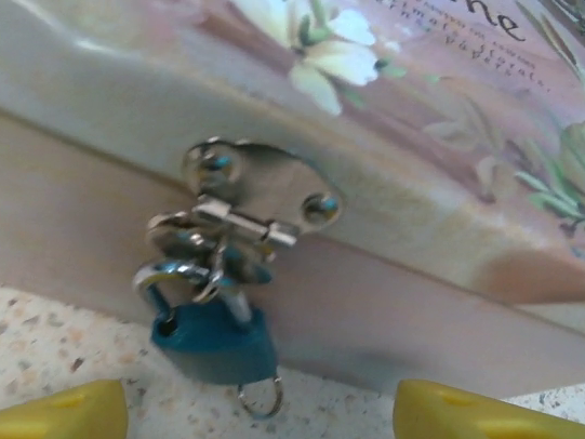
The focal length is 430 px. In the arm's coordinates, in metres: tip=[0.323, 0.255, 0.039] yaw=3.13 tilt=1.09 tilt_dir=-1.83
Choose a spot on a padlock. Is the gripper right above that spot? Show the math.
Padlock: at (213, 343)
Where the gripper would land: (215, 423)
Gap right in the picture ≈ -0.013 m
Gap up in the picture ≈ 0.010 m
Picture right, in the arm's axes = (cos(yaw), sin(yaw)) = (cos(3.13), sin(3.13)) = (-1.000, 0.012)
Picture up, in the arm's axes = (-sin(yaw), cos(yaw)) = (-0.012, -1.000)
Move = gap right × picture right + gap up × picture up = -0.013 × (-1.000, 0.012) + 0.010 × (-0.012, -1.000) = (0.013, -0.010) m
New position = tip + move = (0.323, 0.255) + (0.013, -0.010) = (0.336, 0.245) m
Distance to move = √(0.013² + (-0.010)²) = 0.016 m
Lined up (within 0.02 m)? 0.016 < 0.02, so yes
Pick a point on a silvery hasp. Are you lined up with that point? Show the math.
Silvery hasp: at (252, 202)
Where the gripper would land: (215, 423)
Gap right in the picture ≈ -0.022 m, after correcting for the viewing angle (in raw pixels, the point is right of the landing spot)
Gap up in the picture ≈ 0.016 m
Picture right, in the arm's axes = (cos(yaw), sin(yaw)) = (cos(3.13), sin(3.13)) = (-1.000, 0.012)
Picture up, in the arm's axes = (-sin(yaw), cos(yaw)) = (-0.012, -1.000)
Move = gap right × picture right + gap up × picture up = -0.022 × (-1.000, 0.012) + 0.016 × (-0.012, -1.000) = (0.022, -0.016) m
New position = tip + move = (0.323, 0.255) + (0.022, -0.016) = (0.345, 0.239) m
Distance to move = √(0.022² + (-0.016)²) = 0.027 m
Lined up (within 0.02 m)? 0.027 ≥ 0.02, so no
